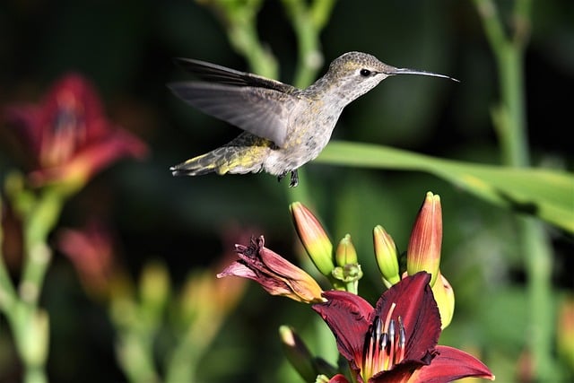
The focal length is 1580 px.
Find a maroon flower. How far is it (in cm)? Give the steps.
Location: (70, 134)
Opposite edges: (5, 110), (142, 155)
Size in pixels = sqrt((142 - 5)^2 + (155 - 110)^2) = 144 px
Physical size ≈ 8.0 cm
Depth = focal length * physical size / size in pixels = 1580 * 8.0 / 144 = 87.8 cm
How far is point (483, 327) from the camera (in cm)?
101.3
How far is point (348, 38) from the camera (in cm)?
116.3
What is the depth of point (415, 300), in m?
0.56
